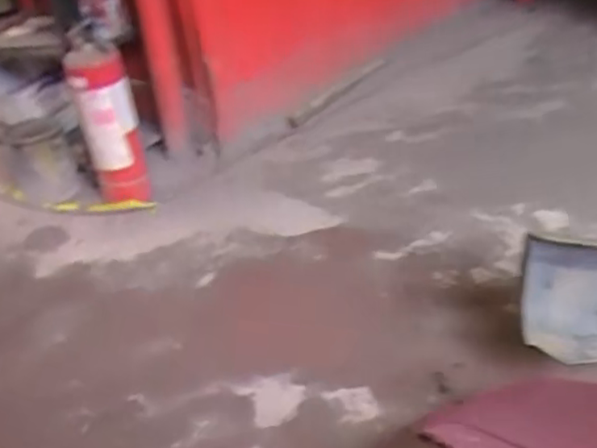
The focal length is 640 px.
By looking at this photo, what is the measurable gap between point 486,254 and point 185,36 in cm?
100.0

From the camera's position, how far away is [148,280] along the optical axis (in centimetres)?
145.8

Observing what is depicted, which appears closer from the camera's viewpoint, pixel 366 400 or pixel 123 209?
pixel 366 400

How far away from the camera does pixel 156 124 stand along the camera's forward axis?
6.266ft

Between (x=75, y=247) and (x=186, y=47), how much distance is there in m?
0.627

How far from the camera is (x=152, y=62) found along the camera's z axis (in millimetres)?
1806

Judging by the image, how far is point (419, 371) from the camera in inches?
44.29

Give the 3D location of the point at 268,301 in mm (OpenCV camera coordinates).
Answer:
(-65, 168, 1381)

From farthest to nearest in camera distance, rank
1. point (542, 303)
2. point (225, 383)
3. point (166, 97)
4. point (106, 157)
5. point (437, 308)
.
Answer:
point (166, 97), point (106, 157), point (437, 308), point (225, 383), point (542, 303)

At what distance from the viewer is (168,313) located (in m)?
1.344

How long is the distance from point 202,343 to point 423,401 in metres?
0.442

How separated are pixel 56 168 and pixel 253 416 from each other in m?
0.954

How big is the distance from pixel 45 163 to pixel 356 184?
80.9 cm

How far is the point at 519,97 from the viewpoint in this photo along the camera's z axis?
2088mm

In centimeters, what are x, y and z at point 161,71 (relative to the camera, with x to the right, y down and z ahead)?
(-39.1, -43.7, 182.6)

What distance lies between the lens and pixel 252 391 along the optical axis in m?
1.137

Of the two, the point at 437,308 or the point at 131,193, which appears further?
the point at 131,193

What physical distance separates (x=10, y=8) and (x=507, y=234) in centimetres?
173.4

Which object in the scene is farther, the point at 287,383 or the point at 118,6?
the point at 118,6

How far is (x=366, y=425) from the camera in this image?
1.030 meters

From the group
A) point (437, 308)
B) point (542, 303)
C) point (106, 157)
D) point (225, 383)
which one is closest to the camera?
point (542, 303)

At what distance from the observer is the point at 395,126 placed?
6.777ft

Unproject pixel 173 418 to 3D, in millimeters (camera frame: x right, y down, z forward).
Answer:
(-212, 332, 1088)
